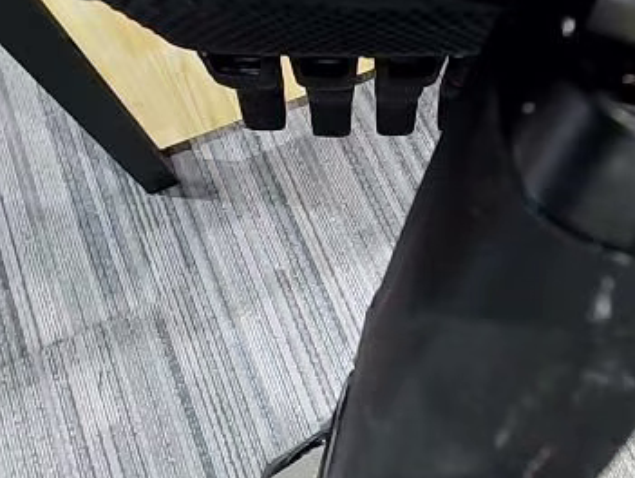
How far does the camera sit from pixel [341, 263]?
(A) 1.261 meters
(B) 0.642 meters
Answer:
B
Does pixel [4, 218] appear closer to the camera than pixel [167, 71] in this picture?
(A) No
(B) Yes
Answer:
A
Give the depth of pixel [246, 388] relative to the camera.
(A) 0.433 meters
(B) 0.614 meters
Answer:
B
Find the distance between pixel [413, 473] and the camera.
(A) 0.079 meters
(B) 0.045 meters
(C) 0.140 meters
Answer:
A
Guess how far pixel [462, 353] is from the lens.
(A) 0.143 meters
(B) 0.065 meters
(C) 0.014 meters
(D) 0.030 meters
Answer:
B
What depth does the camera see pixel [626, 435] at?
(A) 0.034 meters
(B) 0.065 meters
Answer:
B
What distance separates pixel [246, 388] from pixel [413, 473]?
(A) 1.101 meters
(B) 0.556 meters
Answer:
B
